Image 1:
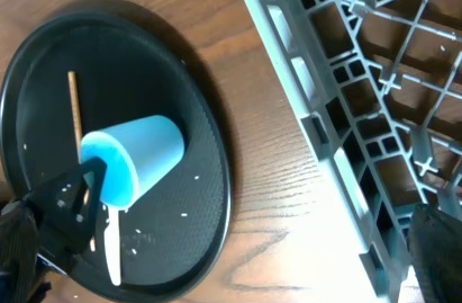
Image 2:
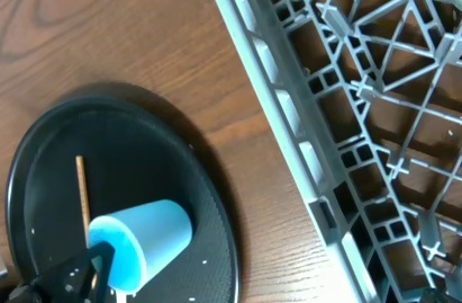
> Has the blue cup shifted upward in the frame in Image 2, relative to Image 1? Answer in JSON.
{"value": "no"}
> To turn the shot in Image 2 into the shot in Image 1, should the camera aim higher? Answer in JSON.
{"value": "no"}
